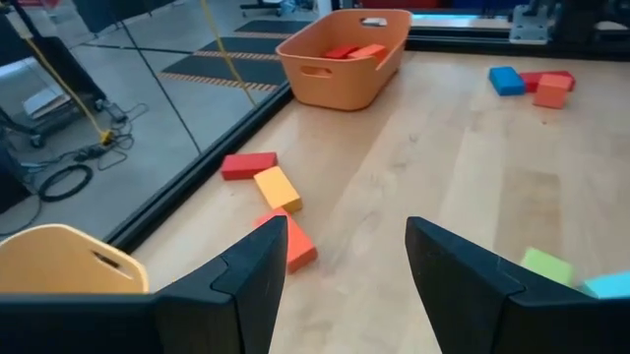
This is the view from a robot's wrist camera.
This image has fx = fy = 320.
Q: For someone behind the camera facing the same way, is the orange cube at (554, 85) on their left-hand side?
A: no
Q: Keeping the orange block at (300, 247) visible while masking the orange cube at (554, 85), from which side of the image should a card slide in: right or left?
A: right
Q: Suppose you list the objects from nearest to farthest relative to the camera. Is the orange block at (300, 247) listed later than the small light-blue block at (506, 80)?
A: no
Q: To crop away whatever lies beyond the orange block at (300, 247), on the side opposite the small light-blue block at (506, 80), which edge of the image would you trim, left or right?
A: left
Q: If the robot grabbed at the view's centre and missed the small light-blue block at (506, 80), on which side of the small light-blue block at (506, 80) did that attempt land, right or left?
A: left
